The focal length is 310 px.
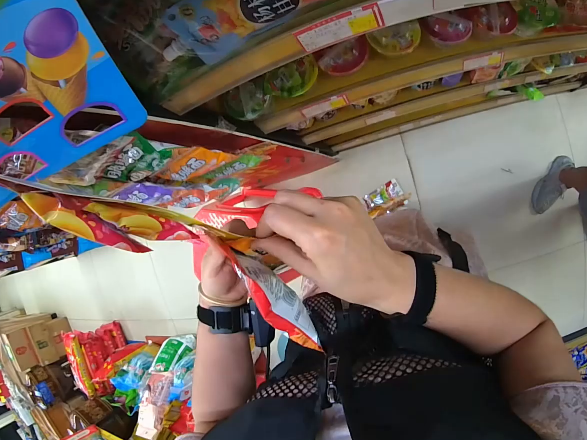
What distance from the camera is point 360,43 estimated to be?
42.1 centimetres

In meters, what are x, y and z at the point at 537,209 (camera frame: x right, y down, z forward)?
(1.115, -0.045, 1.076)

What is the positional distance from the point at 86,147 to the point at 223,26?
6.74 inches

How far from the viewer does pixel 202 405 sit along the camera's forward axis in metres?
0.336

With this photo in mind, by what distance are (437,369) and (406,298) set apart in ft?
0.215

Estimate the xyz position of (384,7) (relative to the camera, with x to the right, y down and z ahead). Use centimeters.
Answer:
(9.3, -21.4, 24.5)

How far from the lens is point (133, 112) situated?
207 millimetres

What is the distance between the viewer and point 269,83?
487 mm

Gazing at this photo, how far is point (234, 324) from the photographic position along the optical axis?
37.1 centimetres

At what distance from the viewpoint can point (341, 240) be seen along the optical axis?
0.708ft

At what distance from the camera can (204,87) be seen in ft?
1.122

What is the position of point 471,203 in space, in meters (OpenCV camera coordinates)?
(0.783, -0.071, 1.189)

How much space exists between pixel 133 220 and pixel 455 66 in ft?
1.898

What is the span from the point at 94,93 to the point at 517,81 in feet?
3.191

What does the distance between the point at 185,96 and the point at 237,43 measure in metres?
0.111

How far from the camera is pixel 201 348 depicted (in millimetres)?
363

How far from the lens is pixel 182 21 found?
0.241 meters

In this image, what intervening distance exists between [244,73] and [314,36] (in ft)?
0.316
